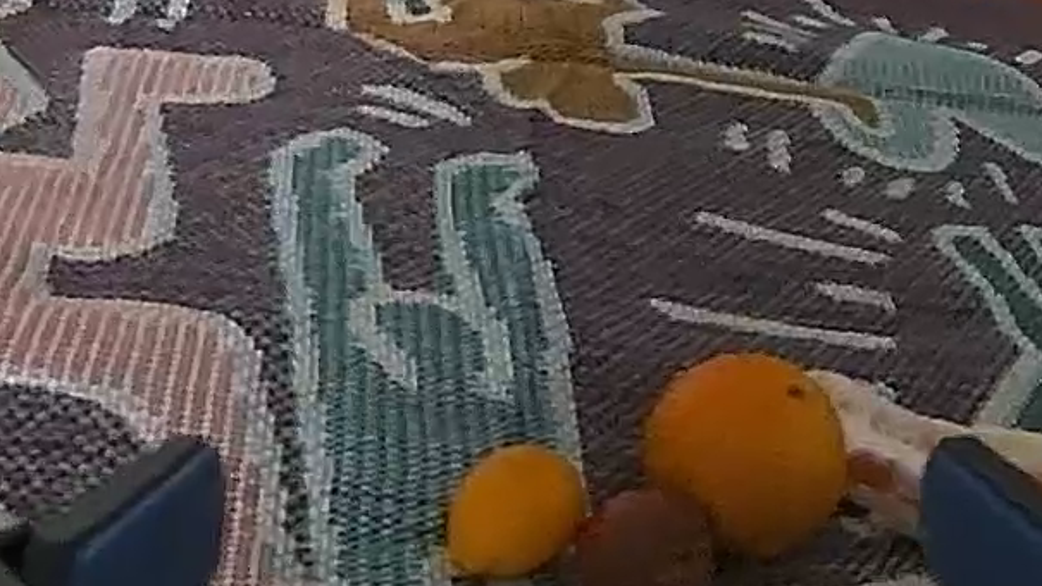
Is the small orange fruit located at <744, 435> more than 3 cm wide, edge to edge?
(A) Yes (B) No
=> A
Estimate depth: the small orange fruit located at <744, 435>.
(A) 23.3 cm (B) 40.8 cm (C) 13.3 cm (D) 7.6 cm
=> A
